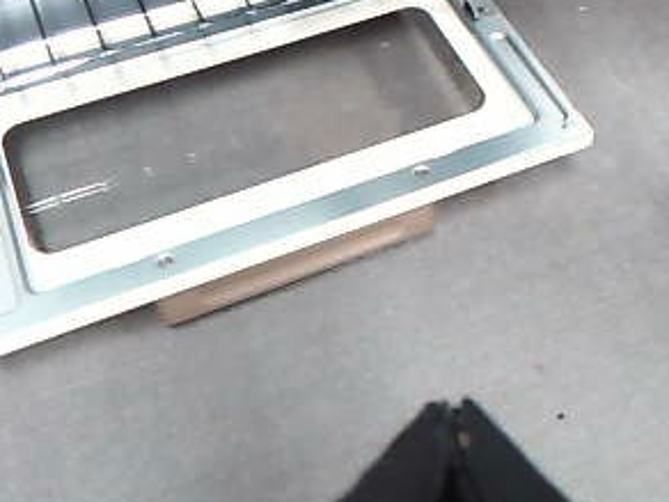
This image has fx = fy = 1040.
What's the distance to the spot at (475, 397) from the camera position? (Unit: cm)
I'd say 46.0 centimeters.
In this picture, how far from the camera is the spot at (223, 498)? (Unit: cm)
I'd say 44.4 centimeters.
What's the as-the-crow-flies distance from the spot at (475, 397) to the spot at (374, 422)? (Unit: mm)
Best guess: 46 millimeters.
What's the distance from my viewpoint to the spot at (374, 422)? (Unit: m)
Its depth is about 0.458 meters.
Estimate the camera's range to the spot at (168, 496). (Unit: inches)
Around 17.6 inches.
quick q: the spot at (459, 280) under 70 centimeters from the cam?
yes
